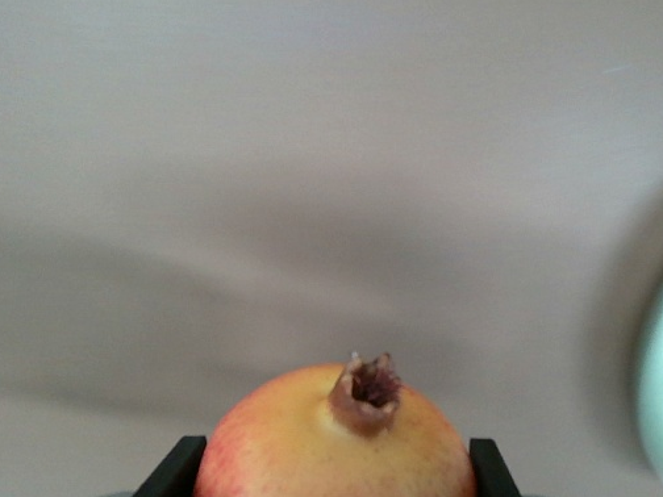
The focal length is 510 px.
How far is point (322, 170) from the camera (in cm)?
22.2
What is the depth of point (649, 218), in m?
0.259
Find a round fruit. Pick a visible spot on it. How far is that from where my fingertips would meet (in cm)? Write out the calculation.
Where the fingertips would meet: at (342, 455), depth: about 16.4 cm
Round fruit: at (338, 481), depth: about 11.1 cm
Forward = object depth - fingertip depth = 11.1 - 16.4 = -5.3 cm
Right of the fingertips: about 0.3 cm
Down from the fingertips: about -1.4 cm
Total distance = sqrt(forward^2 + right^2 + down^2) = sqrt((-5.3)^2 + 0.3^2 + (-1.4)^2) = 5.5 cm
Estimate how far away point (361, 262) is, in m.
0.238
